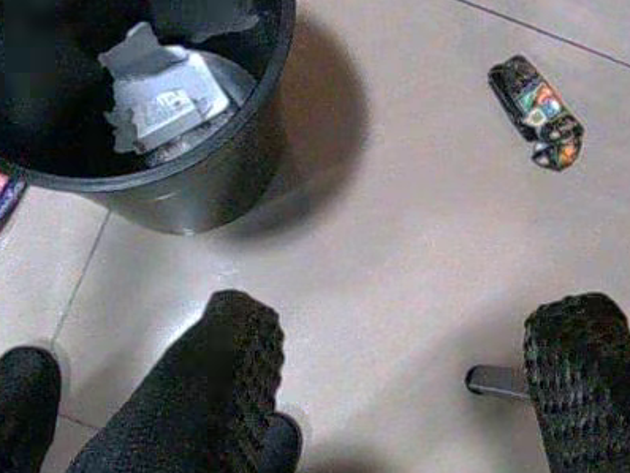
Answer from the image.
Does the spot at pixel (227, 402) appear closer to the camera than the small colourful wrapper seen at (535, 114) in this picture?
yep
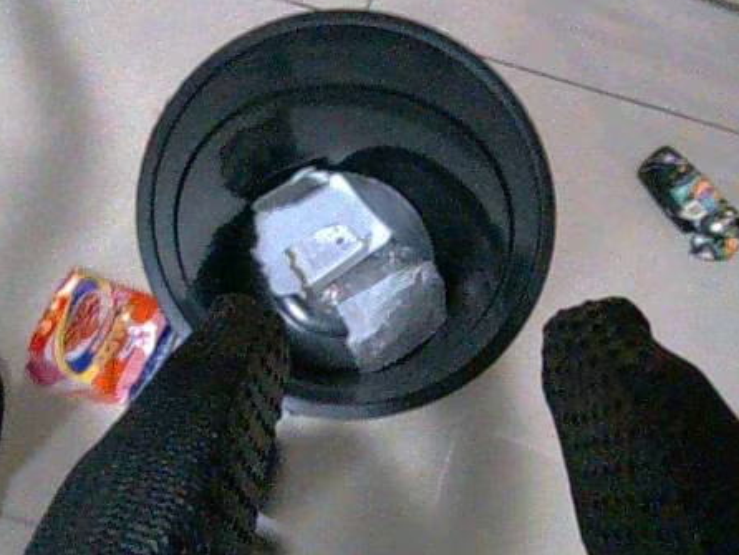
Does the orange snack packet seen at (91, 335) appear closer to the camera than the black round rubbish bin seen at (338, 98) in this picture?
nope
